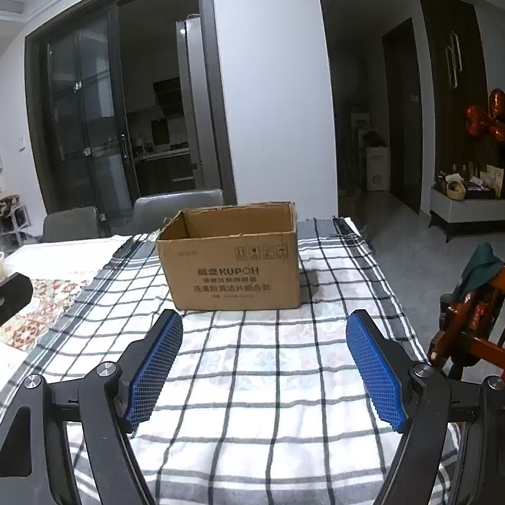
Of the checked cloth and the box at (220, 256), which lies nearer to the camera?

the checked cloth

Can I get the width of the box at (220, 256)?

9.1 inches

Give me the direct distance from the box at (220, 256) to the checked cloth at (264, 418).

10.0 inches

